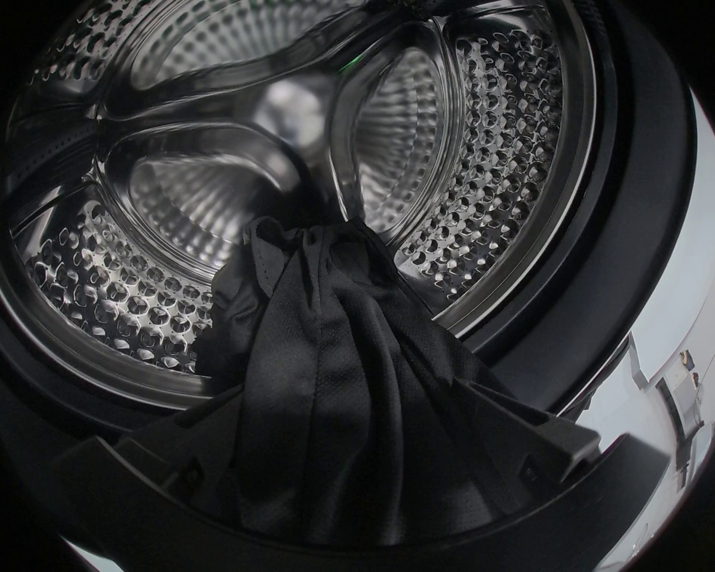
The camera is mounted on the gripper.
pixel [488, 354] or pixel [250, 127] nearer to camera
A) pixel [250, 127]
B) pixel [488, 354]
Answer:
B)
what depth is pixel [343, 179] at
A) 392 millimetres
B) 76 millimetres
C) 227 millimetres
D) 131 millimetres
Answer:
C)
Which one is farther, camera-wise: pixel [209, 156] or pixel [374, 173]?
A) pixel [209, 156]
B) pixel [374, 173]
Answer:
B)
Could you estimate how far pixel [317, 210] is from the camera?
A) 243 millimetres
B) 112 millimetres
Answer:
A)
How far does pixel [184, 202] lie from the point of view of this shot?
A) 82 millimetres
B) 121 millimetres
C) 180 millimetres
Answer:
C)
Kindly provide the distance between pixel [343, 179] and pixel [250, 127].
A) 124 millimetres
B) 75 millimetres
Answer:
A)
